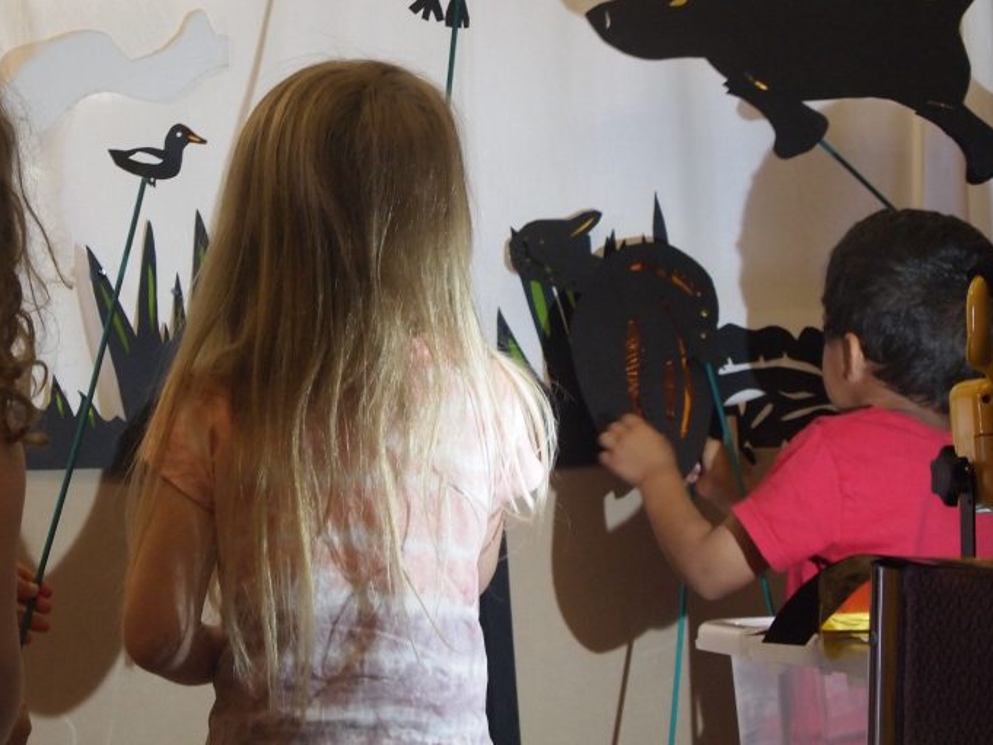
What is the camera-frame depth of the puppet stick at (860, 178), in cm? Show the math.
Opposite edges: (820, 140), (892, 209)
Real size across the view ≈ 15.0 cm
Apparent size = √((892 - 820)² + (209 - 140)²) = 100 px
Focal length ≈ 1640 px
Distance = focal length · real size / apparent size = 1640 · 15.0 / 100 = 246.0 cm
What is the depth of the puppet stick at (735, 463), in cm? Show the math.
Opposite edges: (710, 361), (769, 613)
Real size across the view ≈ 37.2 cm
Apparent size = √((769 - 710)² + (613 - 361)²) = 259 px
Distance = focal length · real size / apparent size = 1640 · 37.2 / 259 = 235.6 cm
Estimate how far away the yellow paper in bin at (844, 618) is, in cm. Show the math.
Opposite edges: (867, 581), (867, 643)
Real size across the view ≈ 5.5 cm
Apparent size = 643 - 581 = 62 px
Distance = focal length · real size / apparent size = 1640 · 5.5 / 62 = 145.5 cm
